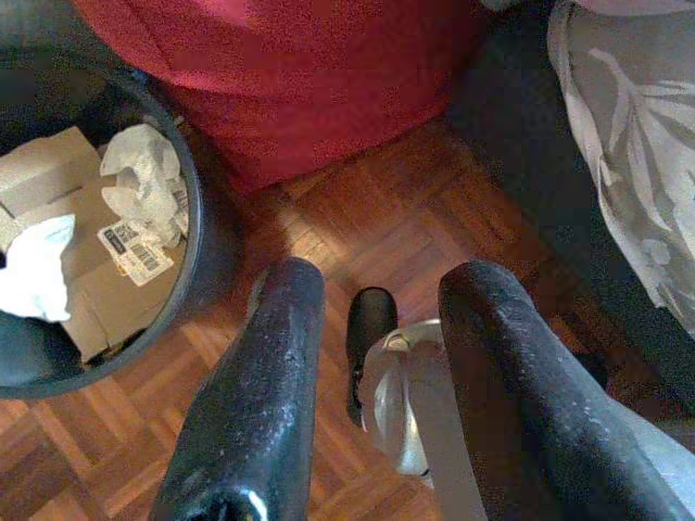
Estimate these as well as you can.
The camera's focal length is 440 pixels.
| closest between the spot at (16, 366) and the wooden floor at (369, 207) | spot at (16, 366) |
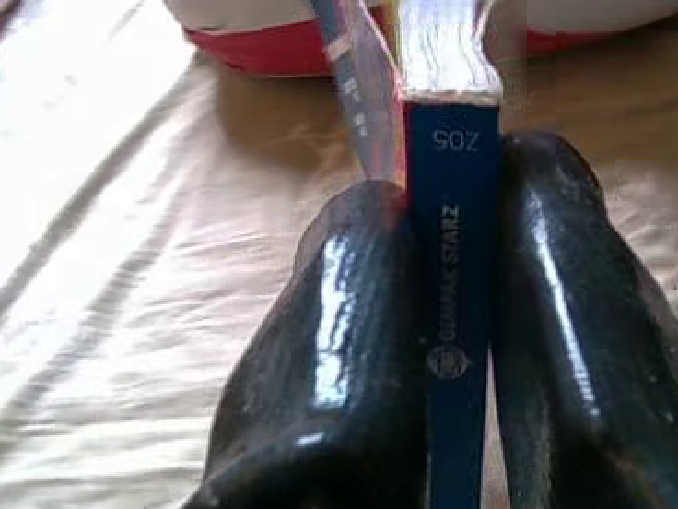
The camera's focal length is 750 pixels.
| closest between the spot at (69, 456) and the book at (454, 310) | book at (454, 310) |
